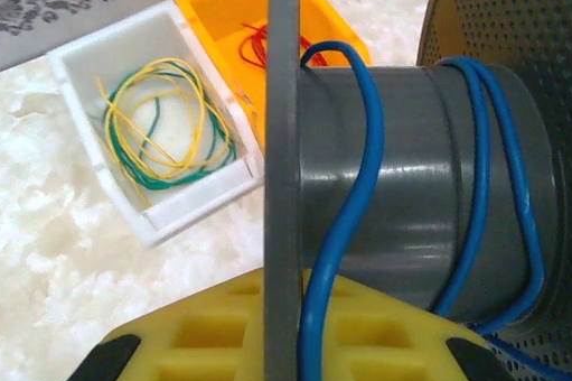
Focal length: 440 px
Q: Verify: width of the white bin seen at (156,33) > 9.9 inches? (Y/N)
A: N
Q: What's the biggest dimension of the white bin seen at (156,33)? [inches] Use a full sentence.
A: Judging from the image, the white bin seen at (156,33) is about 7.3 inches long.
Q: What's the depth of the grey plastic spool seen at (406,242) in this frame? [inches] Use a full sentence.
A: The grey plastic spool seen at (406,242) sits 4.3 inches from the camera.
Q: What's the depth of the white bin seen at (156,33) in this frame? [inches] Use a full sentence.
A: The distance between the lens and the white bin seen at (156,33) is 16.2 inches.
